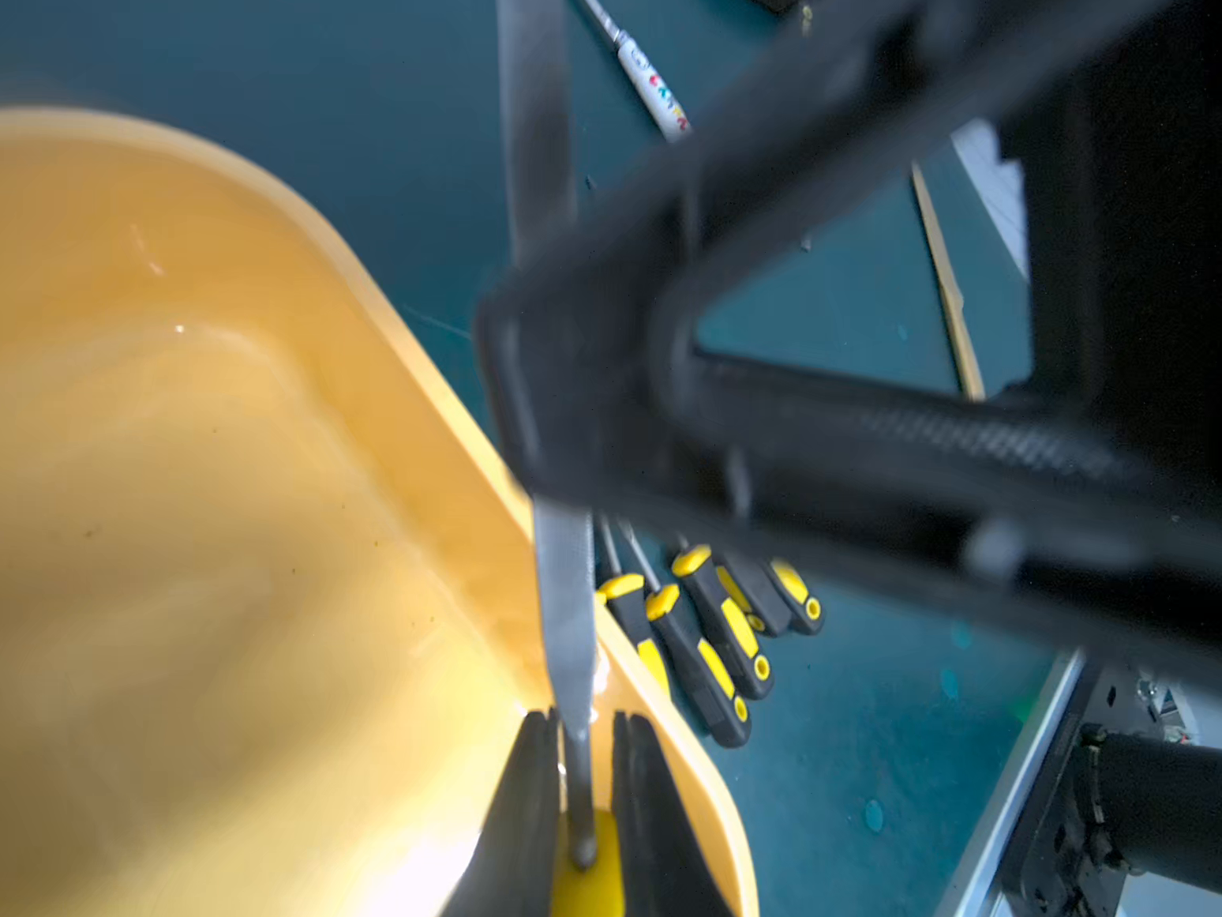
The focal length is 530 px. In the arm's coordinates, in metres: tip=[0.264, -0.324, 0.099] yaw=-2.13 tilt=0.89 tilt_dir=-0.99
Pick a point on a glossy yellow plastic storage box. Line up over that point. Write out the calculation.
Glossy yellow plastic storage box: pixel (195, 670)
Spot straight below the gripper: (468, 700)
Error right in the image ≈ -0.072 m
Error up in the image ≈ 0.010 m
Image right, in the arm's axes = (cos(yaw), sin(yaw)) = (cos(-2.13), sin(-2.13)) = (-0.531, -0.848)
Image up, in the arm's axes = (-sin(yaw), cos(yaw)) = (0.848, -0.531)
Move = error right * image right + error up * image up = -0.072 * (-0.531, -0.848) + 0.010 * (0.848, -0.531) = (0.047, 0.056) m
Goal = tip + move = (0.264, -0.324) + (0.047, 0.056) = (0.311, -0.268) m
Distance to move = sqrt(0.047^2 + 0.056^2) = 0.073 m
Lined up to begin with (within 0.02 m)? 0.073 >= 0.02, so no
